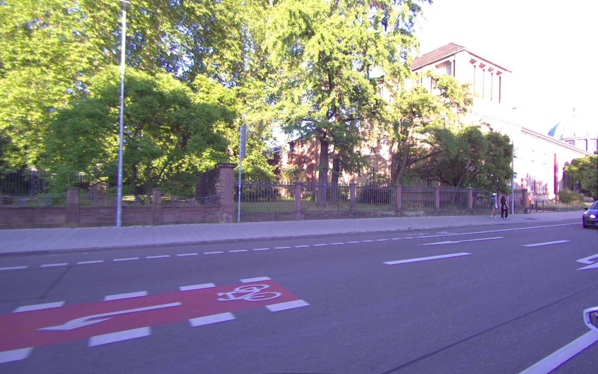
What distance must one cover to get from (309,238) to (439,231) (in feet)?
20.0

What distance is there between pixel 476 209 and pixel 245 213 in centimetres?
1847

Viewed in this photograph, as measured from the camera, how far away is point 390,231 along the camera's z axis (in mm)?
13807

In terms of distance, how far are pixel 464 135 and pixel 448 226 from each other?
1012cm

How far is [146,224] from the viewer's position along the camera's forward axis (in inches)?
499

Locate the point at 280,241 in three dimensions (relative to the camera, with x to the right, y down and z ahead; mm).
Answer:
(-670, 1645, 10004)

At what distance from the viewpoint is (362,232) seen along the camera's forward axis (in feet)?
42.8

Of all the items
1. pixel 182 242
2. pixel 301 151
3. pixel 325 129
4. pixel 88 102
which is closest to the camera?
pixel 182 242

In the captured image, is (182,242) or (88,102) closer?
(182,242)

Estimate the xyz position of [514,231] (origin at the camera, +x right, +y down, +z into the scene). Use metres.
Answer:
(9.17, 1.75, 13.22)

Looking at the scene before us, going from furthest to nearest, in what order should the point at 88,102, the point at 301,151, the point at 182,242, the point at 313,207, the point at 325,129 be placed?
the point at 301,151 → the point at 313,207 → the point at 325,129 → the point at 88,102 → the point at 182,242

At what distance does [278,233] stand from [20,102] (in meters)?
21.1

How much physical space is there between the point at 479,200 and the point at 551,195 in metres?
19.9

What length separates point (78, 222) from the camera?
12.1 m

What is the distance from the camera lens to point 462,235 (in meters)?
11.9

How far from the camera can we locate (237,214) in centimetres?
1479

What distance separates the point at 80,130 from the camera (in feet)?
38.4

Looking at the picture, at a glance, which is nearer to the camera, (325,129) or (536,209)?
(325,129)

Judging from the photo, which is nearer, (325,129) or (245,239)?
(245,239)

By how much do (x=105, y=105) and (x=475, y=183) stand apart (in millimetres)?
25276

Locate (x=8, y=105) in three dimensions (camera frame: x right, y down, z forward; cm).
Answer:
(-1716, -473, 1796)

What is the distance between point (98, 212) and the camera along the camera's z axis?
12.4 m

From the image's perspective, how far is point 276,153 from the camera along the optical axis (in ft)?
175
